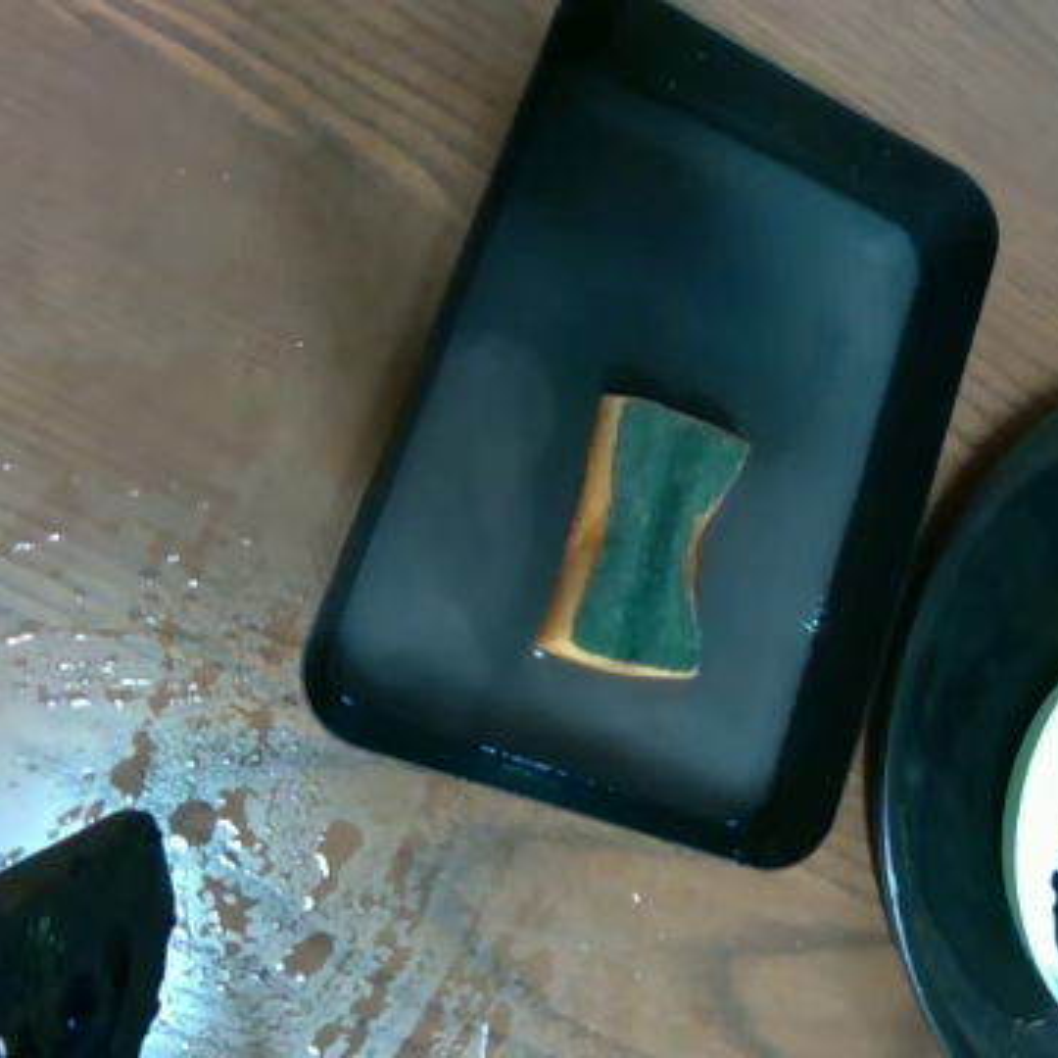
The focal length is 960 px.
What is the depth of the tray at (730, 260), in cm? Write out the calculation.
Real span ≈ 27.6 cm
Edge pixels: (546, 801), (798, 82)
Span in the image = √((798 - 546)² + (801 - 82)²) = 762 px
Depth = focal length · real span / span in the image = 960 · 27.6 / 762 = 34.8 cm
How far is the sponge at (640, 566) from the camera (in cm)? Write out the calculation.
Real span ≈ 9.0 cm
Edge pixels: (614, 671), (679, 414)
Span in the image = √((679 - 614)² + (671 - 414)²) = 265 px
Depth = focal length · real span / span in the image = 960 · 9.0 / 265 = 32.6 cm
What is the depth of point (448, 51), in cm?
34.6
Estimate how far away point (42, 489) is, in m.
0.30
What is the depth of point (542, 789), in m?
0.34
